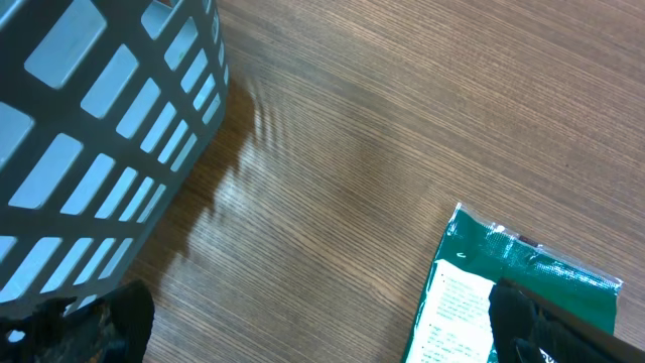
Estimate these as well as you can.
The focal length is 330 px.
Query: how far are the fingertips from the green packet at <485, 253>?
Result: About 19.6 cm
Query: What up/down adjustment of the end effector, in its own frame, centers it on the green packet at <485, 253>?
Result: Down by 8.5 cm
